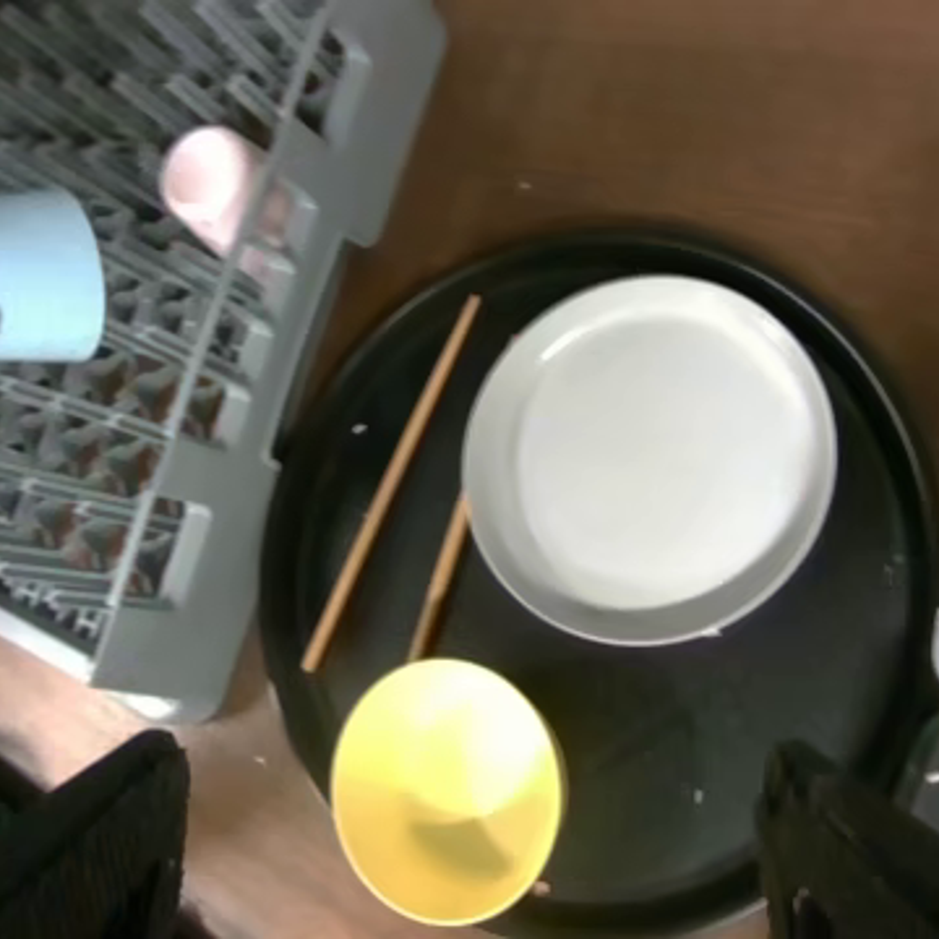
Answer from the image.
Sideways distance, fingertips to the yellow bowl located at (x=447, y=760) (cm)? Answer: left: 1.1 cm
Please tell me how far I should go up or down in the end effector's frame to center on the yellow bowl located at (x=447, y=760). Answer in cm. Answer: down: 25.4 cm
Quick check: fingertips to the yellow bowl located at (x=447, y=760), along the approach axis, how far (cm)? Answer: 26.9 cm
